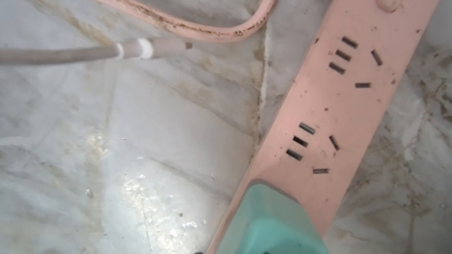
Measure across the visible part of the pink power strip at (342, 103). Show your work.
Physical size ≈ 4.4 cm
Opposite edges: (294, 80), (379, 122)
Apparent size = √((379 - 294)² + (122 - 80)²) = 95 px
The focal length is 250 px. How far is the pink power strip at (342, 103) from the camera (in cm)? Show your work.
Depth = focal length × physical size / apparent size = 250 × 4.4 / 95 = 11.6 cm
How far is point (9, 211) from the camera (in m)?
0.133
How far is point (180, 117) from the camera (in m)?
0.139
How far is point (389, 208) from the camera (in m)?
0.149
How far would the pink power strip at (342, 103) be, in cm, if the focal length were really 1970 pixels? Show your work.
Depth = focal length × physical size / apparent size = 1970 × 4.4 / 95 = 91.2 cm
